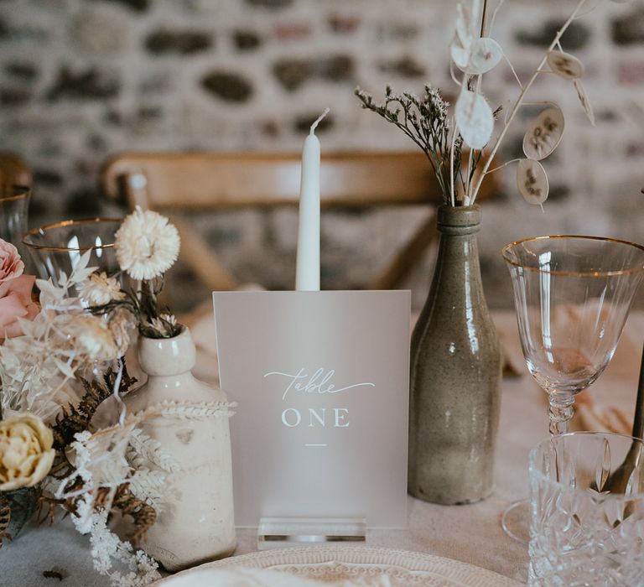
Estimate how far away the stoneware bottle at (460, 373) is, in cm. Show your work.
Edge pixels: (458, 206), (452, 505)
True size ≈ 29.4 cm
Size in the image = √((458 − 452)² + (505 − 206)²) = 299 px
Focal length ≈ 670 px
Distance = focal length × true size / size in the image = 670 × 29.4 / 299 = 65.9 cm
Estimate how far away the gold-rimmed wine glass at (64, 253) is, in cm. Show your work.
Edge pixels: (23, 238), (121, 224)
True size ≈ 9.7 cm
Size in the image = √((121 − 23)² + (238 − 224)²) = 99 px
Distance = focal length × true size / size in the image = 670 × 9.7 / 99 = 65.6 cm
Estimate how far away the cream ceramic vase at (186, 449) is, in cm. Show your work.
Edge pixels: (166, 338), (197, 564)
True size ≈ 19.4 cm
Size in the image = √((197 − 166)² + (564 − 338)²) = 228 px
Distance = focal length × true size / size in the image = 670 × 19.4 / 228 = 57.0 cm
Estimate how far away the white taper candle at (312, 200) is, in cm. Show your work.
Edge pixels: (316, 120), (306, 291)
True size ≈ 15.9 cm
Size in the image = √((316 − 306)² + (291 − 120)²) = 171 px
Distance = focal length × true size / size in the image = 670 × 15.9 / 171 = 62.3 cm
